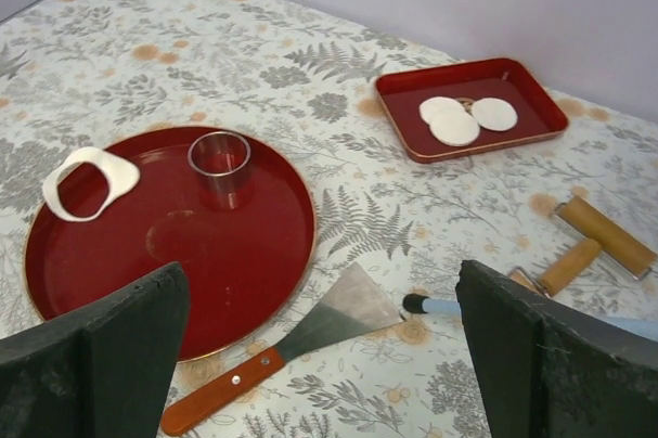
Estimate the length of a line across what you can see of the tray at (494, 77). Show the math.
True span ≈ 22.9 cm
Edges: (391, 121), (545, 92)
Apparent span = √((545 - 391)² + (121 - 92)²) = 157 px
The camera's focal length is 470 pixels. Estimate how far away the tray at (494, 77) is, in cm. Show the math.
Depth = focal length × true span / apparent span = 470 × 22.9 / 157 = 68.6 cm
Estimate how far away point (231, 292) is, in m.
0.480
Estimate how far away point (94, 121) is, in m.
0.623
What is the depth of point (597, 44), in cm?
63.7
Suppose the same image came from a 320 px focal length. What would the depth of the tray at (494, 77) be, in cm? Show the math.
Depth = focal length × true span / apparent span = 320 × 22.9 / 157 = 46.7 cm
